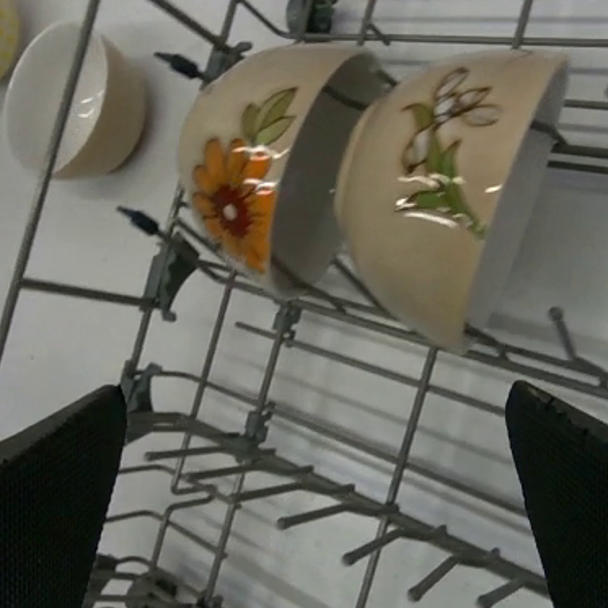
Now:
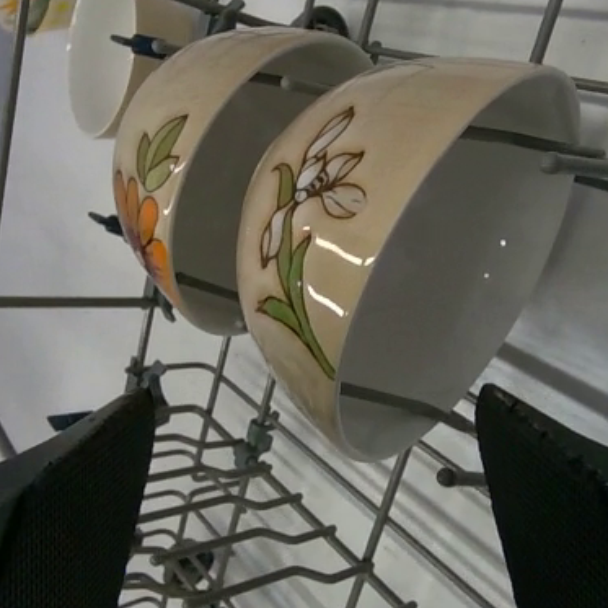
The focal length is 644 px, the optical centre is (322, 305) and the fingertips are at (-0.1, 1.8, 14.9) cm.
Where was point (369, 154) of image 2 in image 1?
[495, 87]
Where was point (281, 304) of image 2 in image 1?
[432, 193]
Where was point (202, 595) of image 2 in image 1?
out of view
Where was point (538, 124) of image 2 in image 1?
[544, 110]
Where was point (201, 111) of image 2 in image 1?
[309, 85]
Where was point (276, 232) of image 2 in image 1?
[422, 145]
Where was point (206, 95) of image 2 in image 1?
[309, 75]
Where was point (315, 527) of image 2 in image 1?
[331, 491]
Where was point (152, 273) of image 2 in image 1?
[241, 224]
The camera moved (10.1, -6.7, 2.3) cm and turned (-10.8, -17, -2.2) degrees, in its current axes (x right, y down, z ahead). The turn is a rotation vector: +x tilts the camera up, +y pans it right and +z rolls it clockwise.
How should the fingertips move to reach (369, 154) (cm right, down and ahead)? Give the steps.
In image 1: (495, 87)
Lens distortion: small
With the camera's turn undone = (495, 87) rotated by (10.8, 17, 2.2) degrees = (770, -94)
Shift in x = 770 − 369 = 401 px
Pixels from centre = 770 − 322 = 448 px
Depth = (focal length × move right − pixels from centre × move ahead) ÷ shift = (644 × 10.1 − 448 × 2.3) ÷ 401 = (6504.4 − 1030.4) ÷ 401 = 5474 ÷ 401 = 13.7 cm
Right of the camera = (x − centre x) × depth ÷ focal length = (369 − 322) × 13.7 ÷ 644 = 1.0 cm
Down from the camera = (y − centre y) × depth ÷ focal length = (154 − 305) × 13.7 ÷ 644 = -3.2 cm
From the fingertips = (right, down, depth) − fingertips = (1.0, -3.2, 13.7) − (-0.1, 1.8, 14.9) = (1.1, -5.0, -1.2) cm
Between the fingers? no
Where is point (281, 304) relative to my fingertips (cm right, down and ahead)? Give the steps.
In image 1: (432, 193)
Lens distortion: small
With the camera's turn undone = (432, 193) rotated by (10.8, 17, 2.2) degrees = (667, 51)
Shift in x = 667 − 281 = 386 px
Pixels from centre = 667 − 322 = 345 px
Depth = (focal length × move right − pixels from centre × move ahead) ÷ shift = (644 × 10.1 − 345 × 2.3) ÷ 386 = (6504.4 − 793.5) ÷ 386 = 5710.9 ÷ 386 = 14.8 cm
Right of the camera = (x − centre x) × depth ÷ focal length = (281 − 322) × 14.8 ÷ 644 = -0.9 cm
Down from the camera = (y − centre y) × depth ÷ focal length = (304 − 305) × 14.8 ÷ 644 = 0.0 cm
From the fingertips = (right, down, depth) − fingertips = (-0.9, 0.0, 14.8) − (-0.1, 1.8, 14.9) = (-0.8, -1.8, -0.1) cm
Between the fingers? maybe
